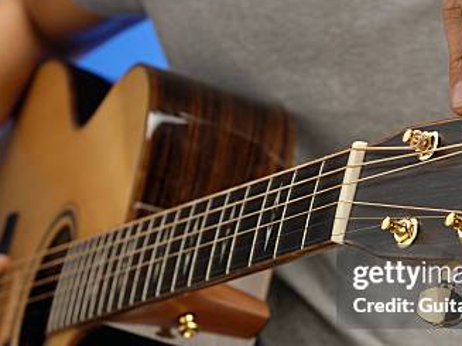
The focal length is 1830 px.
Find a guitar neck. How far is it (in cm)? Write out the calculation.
Location: (205, 240)
Endpoints: (52, 302), (355, 167)
Size in the image = √((355 − 52)² + (302 − 167)²) = 332 px
Real size ≈ 20.5 cm
Depth = focal length × real size ÷ size in the image = 1830 × 20.5 ÷ 332 = 113.0 cm
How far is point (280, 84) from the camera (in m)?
1.364
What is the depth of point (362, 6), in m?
1.313
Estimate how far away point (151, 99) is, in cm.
132.5
